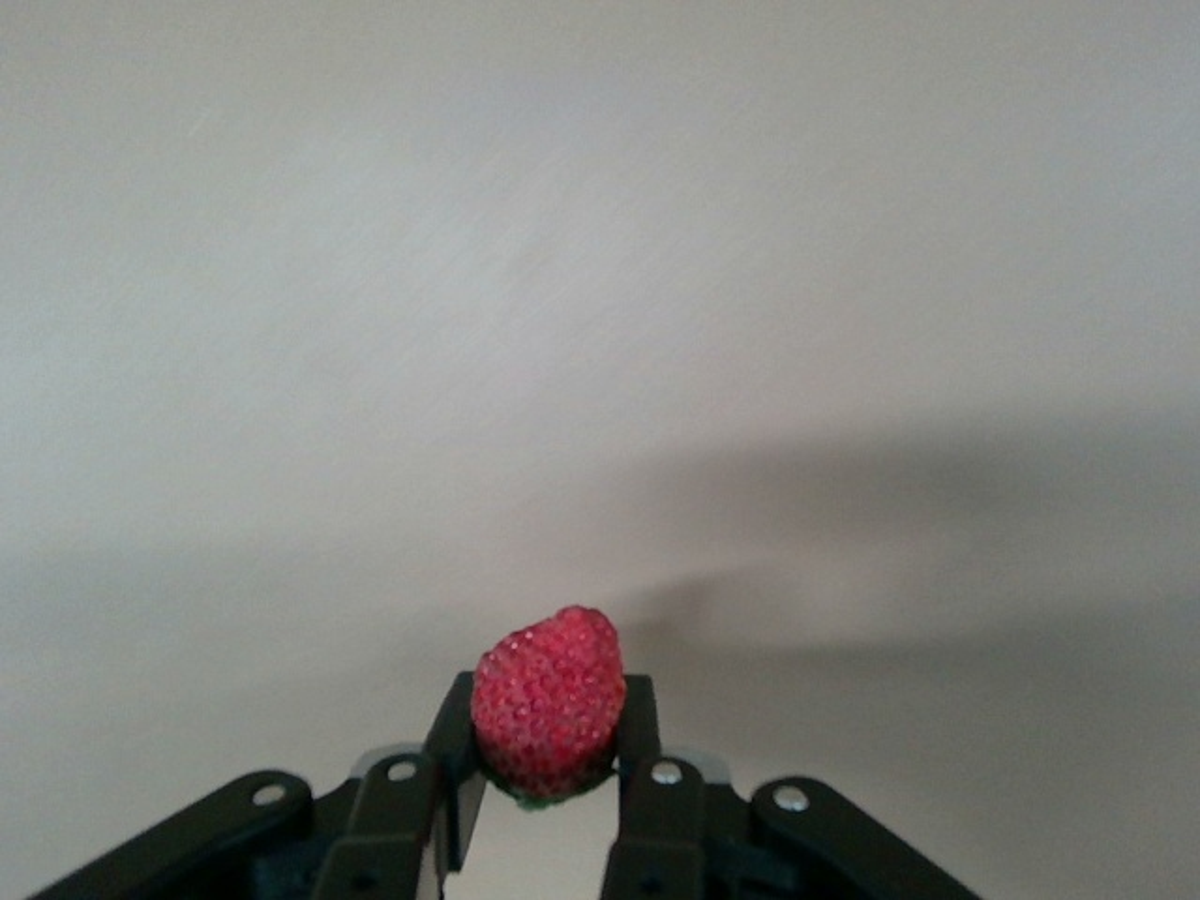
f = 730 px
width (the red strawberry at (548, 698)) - 0.03 metres
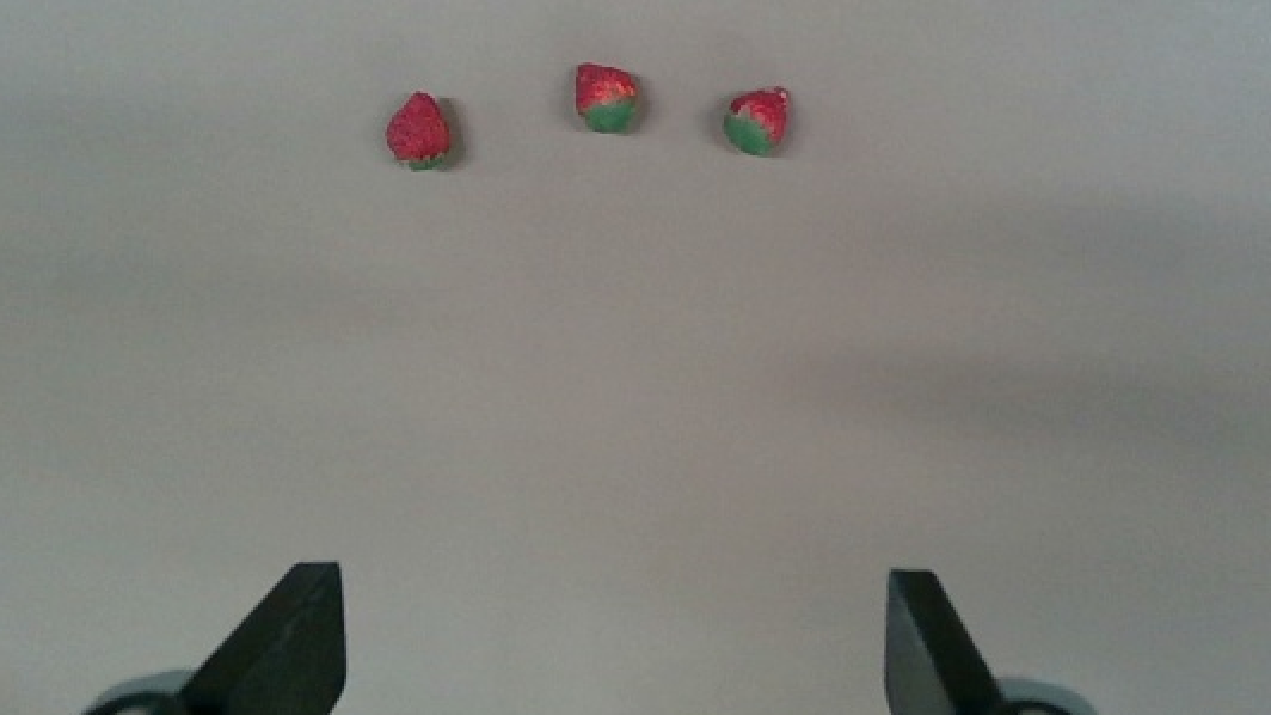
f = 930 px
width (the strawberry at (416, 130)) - 0.03 metres
